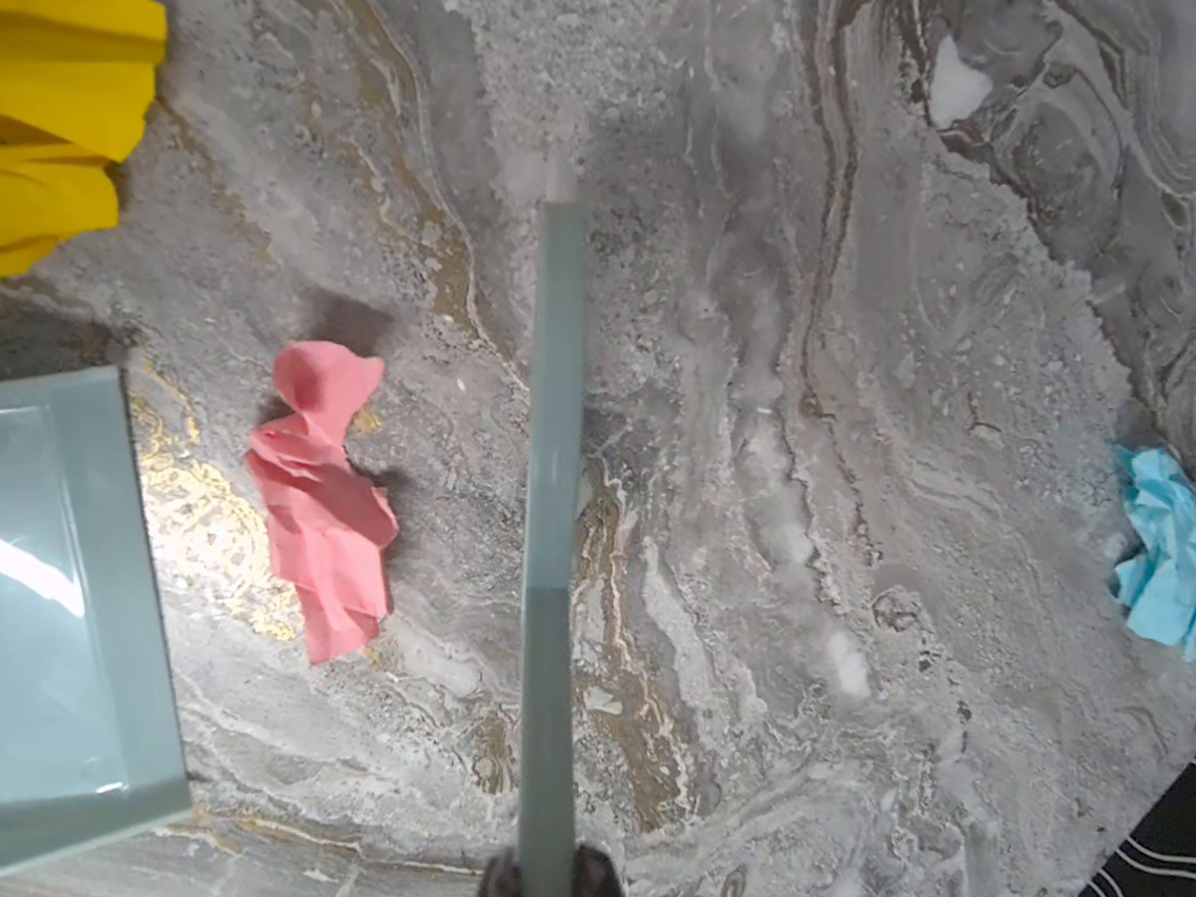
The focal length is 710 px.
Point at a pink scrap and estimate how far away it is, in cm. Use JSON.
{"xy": [331, 518], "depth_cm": 20.0}
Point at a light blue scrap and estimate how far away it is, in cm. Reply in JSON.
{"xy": [1165, 575], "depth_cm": 25.4}
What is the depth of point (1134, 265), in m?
0.23
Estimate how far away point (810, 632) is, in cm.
25.4
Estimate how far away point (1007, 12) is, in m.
0.20
